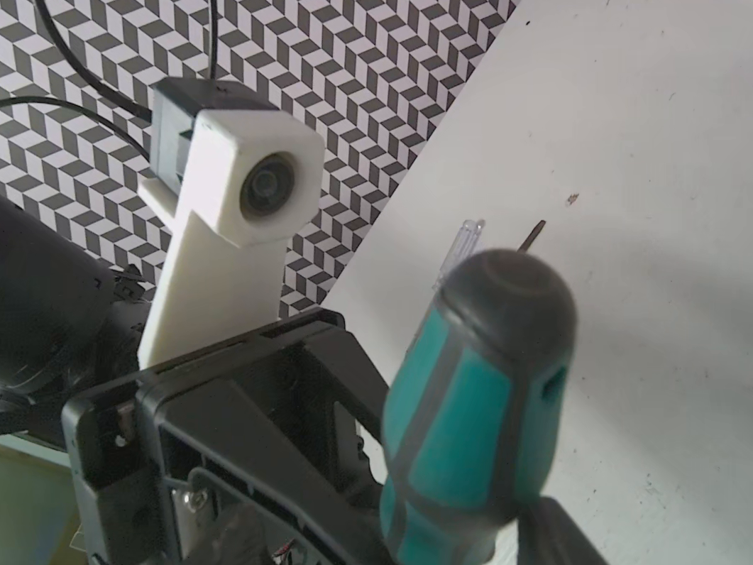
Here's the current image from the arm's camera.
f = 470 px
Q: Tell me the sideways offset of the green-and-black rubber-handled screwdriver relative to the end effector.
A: 1.5 centimetres to the right
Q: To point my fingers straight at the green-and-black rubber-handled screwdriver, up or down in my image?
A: Up
